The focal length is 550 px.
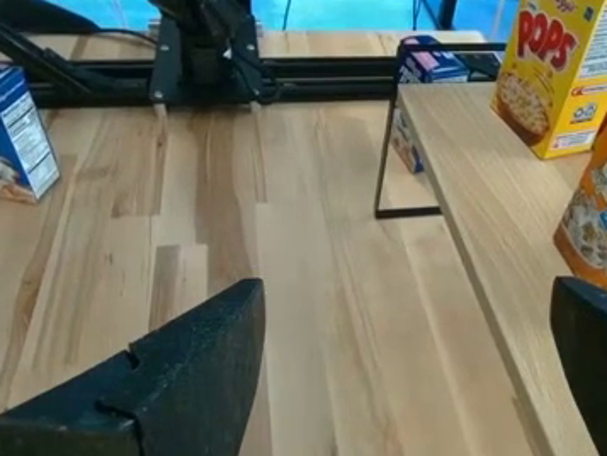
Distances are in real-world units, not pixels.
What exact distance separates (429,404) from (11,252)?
371 mm

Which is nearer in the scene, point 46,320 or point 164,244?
point 46,320

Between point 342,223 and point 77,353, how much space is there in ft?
0.811

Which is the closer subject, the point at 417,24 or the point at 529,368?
the point at 529,368

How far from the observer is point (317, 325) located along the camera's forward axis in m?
0.450

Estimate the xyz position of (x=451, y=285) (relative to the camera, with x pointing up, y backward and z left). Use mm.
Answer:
(-50, -480, -132)

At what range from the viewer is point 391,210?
540mm

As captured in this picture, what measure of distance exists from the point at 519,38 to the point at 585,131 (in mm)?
79

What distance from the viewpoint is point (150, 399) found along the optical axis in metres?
0.065

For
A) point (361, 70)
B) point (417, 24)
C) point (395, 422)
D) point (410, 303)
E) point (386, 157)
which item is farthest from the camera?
point (417, 24)

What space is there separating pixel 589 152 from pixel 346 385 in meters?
0.246

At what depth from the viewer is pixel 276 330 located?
447 millimetres

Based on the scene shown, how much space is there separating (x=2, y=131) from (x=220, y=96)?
0.773 feet

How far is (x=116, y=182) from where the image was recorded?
1.849 feet

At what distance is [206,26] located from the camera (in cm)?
58.5

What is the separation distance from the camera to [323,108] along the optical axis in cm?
66.6

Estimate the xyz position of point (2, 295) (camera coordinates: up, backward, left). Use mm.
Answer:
(-53, -467, 238)

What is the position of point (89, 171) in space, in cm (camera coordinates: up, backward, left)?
(5.8, -57.5, 21.3)

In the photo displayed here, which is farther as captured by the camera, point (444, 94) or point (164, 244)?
point (164, 244)

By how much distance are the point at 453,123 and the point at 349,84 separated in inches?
12.05

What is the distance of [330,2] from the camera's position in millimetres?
2755

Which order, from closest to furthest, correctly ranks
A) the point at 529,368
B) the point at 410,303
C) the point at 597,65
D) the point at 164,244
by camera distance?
the point at 529,368
the point at 597,65
the point at 410,303
the point at 164,244

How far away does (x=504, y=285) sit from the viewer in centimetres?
29.3
